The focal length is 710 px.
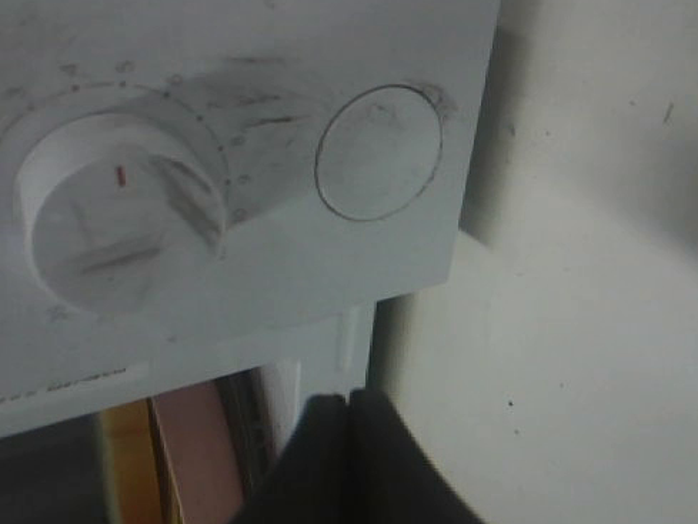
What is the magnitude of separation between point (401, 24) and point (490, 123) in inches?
2.26

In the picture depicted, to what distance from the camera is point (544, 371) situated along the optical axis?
8.12 inches

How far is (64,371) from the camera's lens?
0.525ft

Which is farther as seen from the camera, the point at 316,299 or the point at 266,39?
the point at 316,299

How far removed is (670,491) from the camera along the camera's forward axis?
0.175 m

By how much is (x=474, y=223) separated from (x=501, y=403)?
58 mm

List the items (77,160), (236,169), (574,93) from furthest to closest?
1. (574,93)
2. (236,169)
3. (77,160)

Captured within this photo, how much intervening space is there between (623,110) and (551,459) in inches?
4.09

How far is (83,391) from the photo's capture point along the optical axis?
16.6cm

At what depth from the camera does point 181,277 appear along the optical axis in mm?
141

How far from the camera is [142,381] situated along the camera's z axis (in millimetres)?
172

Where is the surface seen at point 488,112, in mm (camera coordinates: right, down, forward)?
(40, -43, 204)

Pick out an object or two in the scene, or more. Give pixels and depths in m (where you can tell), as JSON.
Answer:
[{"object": "dial", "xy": [116, 217], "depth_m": 0.128}, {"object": "round button", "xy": [378, 152], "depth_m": 0.170}, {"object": "sandwich crust", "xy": [139, 504]}]

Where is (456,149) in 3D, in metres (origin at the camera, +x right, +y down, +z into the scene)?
(0.027, -0.029, 0.182)

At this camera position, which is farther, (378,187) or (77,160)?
(378,187)

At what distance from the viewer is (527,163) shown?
0.638 feet

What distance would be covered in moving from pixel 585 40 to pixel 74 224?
0.121 meters

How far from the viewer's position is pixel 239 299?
0.568 ft
